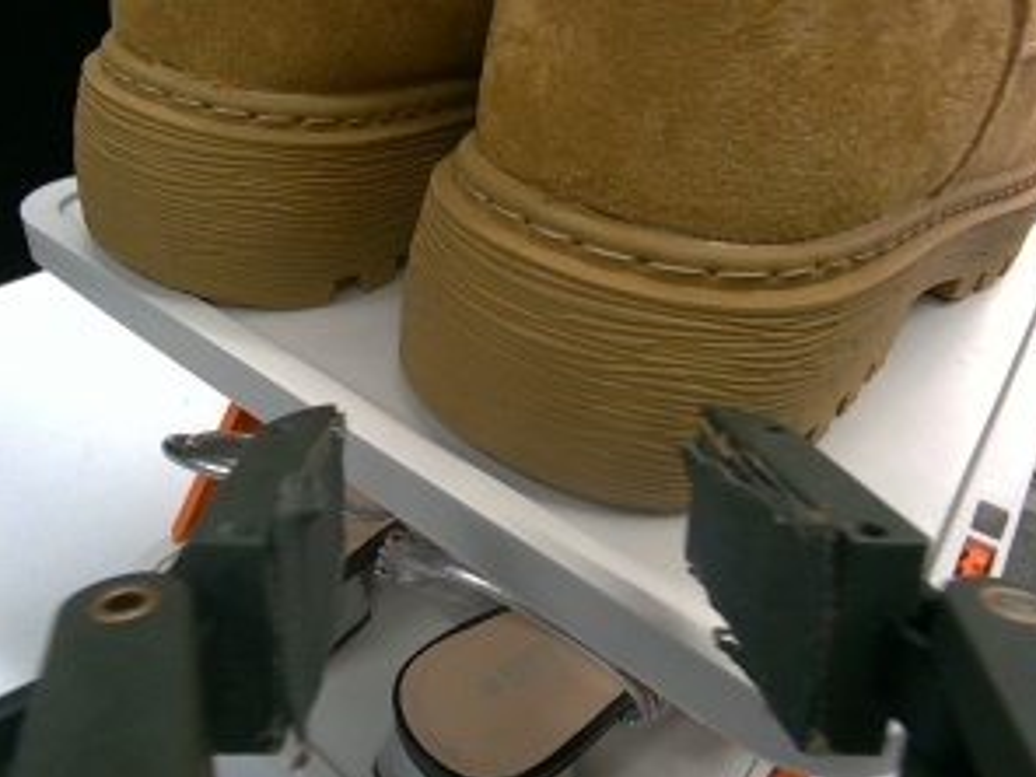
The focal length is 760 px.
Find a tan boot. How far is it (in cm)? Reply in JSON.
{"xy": [740, 169], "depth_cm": 11.4}
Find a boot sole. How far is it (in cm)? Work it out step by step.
Position in the image: (250, 190)
Edge pixels: (250, 302), (276, 97)
Apparent size = √((276 - 250)² + (302 - 97)²) = 207 px
Actual size ≈ 4.4 cm
Distance from the camera = focal length × actual size / apparent size = 760 × 4.4 / 207 = 16.2 cm
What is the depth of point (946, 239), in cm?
15.2
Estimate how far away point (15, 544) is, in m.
0.328
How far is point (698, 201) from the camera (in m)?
0.117
